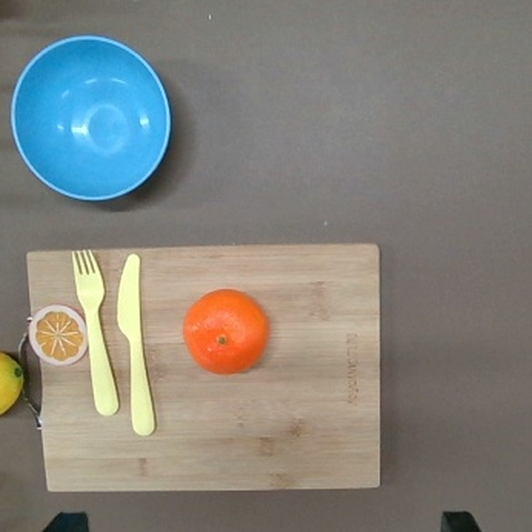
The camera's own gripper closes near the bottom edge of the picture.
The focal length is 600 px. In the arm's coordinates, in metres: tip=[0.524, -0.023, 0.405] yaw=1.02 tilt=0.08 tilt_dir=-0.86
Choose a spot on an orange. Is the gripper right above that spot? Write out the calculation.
Orange: pixel (228, 331)
Where the gripper would land: (304, 296)
Offset right in the picture ≈ -0.063 m
Offset up in the picture ≈ -0.019 m
Picture right, in the arm's axes = (cos(yaw), sin(yaw)) = (cos(1.02), sin(1.02)) = (0.523, 0.852)
Picture up, in the arm's axes = (-sin(yaw), cos(yaw)) = (-0.852, 0.523)
Move = offset right × picture right + offset up × picture up = -0.063 × (0.523, 0.852) + (-0.019) × (-0.852, 0.523) = (-0.017, -0.064) m
Goal = tip + move = (0.524, -0.023) + (-0.017, -0.064) = (0.507, -0.087) m
Length of the move = √((-0.017)² + (-0.064)²) = 0.066 m
Lined up (within 0.02 m)? 0.066 ≥ 0.02, so no
